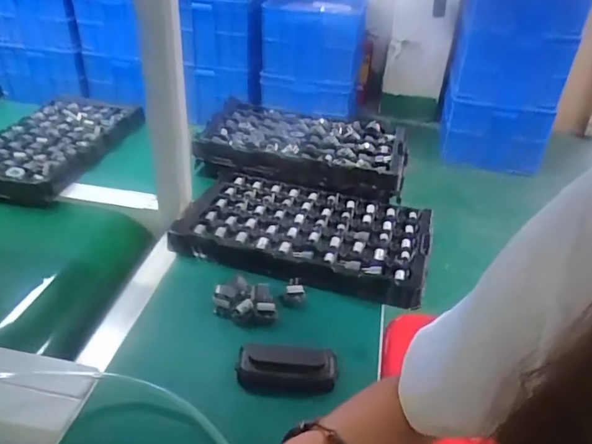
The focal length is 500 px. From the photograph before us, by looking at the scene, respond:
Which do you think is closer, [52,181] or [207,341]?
[207,341]

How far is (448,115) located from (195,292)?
2.260 m

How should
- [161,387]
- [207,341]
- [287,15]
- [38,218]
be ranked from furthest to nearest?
[287,15], [38,218], [207,341], [161,387]

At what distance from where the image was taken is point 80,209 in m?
0.799

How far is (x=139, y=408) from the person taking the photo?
0.505 m

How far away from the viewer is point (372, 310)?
665mm

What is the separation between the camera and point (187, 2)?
8.138ft

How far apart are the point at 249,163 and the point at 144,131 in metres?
0.259

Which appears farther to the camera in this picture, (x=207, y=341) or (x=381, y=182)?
(x=381, y=182)

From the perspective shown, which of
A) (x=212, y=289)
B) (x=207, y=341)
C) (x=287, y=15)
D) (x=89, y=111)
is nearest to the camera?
(x=207, y=341)

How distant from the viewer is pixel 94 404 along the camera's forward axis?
1.648 ft

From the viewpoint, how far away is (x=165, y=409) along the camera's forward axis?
504mm

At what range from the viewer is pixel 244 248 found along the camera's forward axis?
69.1cm

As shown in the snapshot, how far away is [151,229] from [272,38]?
215.1 cm

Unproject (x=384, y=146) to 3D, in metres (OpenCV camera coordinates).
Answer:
(0.163, -0.139, 0.915)

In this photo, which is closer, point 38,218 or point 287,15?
point 38,218

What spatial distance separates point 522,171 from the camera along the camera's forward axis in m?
2.406

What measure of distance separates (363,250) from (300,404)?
254mm

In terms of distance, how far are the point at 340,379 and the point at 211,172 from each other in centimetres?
48.6

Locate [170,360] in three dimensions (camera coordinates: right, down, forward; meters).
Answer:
(-0.142, 0.158, 0.566)

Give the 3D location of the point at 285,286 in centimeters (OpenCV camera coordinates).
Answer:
(-1.5, 8.7, 66.7)

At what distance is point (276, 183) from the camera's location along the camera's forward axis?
85.5 cm

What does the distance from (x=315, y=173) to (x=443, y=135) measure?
188.1 cm
